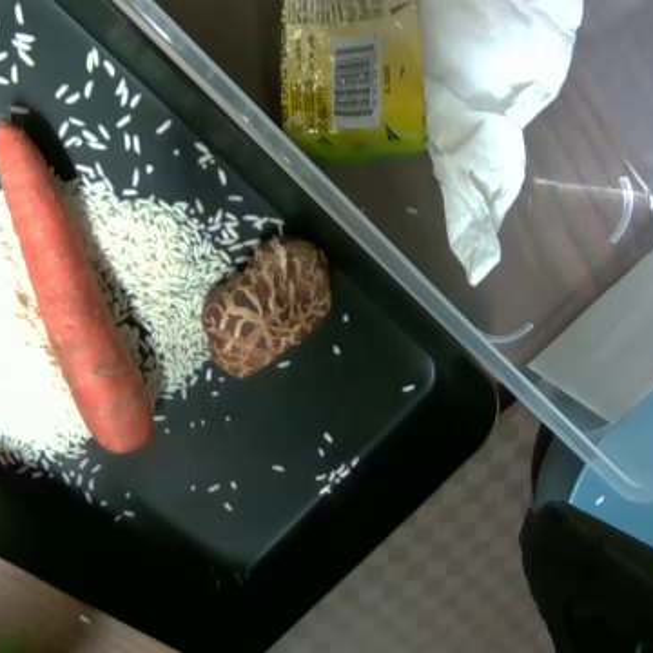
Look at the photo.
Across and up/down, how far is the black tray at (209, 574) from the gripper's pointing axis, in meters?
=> Left: 0.019 m, down: 0.179 m.
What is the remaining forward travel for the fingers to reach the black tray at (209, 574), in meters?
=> 0.148 m.
